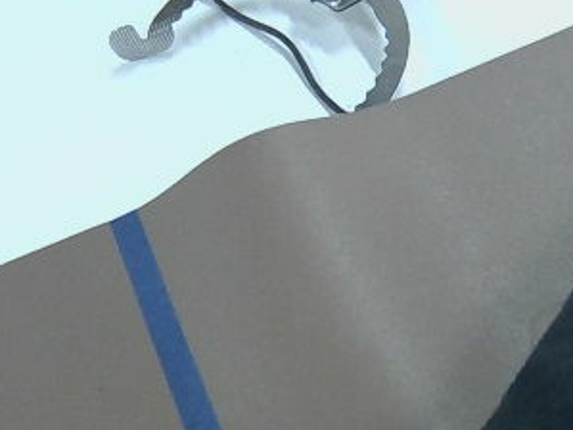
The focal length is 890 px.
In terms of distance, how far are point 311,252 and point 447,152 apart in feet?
0.189

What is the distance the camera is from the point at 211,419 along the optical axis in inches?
10.04

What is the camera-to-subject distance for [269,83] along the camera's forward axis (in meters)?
0.478

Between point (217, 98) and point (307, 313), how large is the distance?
0.230 m

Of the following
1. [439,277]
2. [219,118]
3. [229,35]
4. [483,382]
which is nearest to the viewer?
[483,382]

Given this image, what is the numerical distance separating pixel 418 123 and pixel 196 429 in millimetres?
127

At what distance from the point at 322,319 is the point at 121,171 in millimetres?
220

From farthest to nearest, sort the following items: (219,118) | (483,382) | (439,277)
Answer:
(219,118)
(439,277)
(483,382)

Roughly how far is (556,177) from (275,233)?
0.302ft

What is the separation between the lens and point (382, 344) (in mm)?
259

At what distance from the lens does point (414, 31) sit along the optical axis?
0.480 metres

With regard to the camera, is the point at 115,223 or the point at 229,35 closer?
the point at 115,223

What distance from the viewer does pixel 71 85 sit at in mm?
503

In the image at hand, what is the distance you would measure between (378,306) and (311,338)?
23 mm

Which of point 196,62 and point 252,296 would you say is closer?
point 252,296

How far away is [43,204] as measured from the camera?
0.456m

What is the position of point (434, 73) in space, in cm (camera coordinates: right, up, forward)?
(7.5, 7.1, 46.1)

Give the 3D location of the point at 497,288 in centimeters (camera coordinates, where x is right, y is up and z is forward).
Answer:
(6.3, -2.2, 26.3)

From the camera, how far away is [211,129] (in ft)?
1.529

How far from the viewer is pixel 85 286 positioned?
0.291 m

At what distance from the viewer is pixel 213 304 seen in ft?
0.912

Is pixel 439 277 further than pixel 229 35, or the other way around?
pixel 229 35

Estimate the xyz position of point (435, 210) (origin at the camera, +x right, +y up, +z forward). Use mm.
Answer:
(48, 2, 284)
